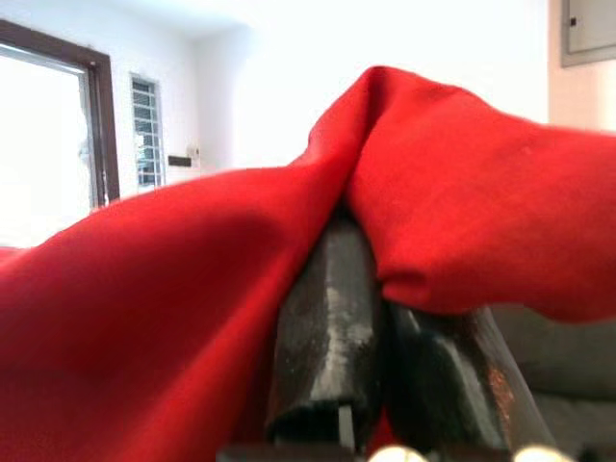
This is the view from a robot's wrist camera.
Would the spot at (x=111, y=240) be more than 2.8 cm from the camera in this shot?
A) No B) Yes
B) Yes

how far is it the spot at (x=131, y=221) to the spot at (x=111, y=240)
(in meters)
0.004 m

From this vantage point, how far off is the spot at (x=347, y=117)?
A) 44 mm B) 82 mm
B) 82 mm

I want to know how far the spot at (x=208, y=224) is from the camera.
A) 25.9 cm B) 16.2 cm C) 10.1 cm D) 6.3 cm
D) 6.3 cm

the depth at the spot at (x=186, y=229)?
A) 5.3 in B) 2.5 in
B) 2.5 in

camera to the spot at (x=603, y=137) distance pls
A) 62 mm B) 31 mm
A) 62 mm

